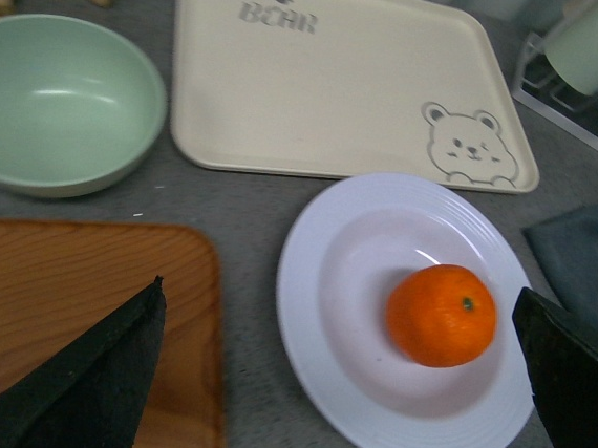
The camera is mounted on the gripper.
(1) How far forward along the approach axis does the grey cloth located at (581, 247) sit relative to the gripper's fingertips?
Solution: Along where the gripper points, the separation between its tips and the grey cloth located at (581, 247) is 27.2 cm.
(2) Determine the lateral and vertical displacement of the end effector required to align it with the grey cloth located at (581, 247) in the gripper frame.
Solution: The sideways and vertical offset from the gripper's axis to the grey cloth located at (581, 247) is 27.7 cm to the right and 16.2 cm down.
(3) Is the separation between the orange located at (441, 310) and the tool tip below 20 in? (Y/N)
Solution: Y
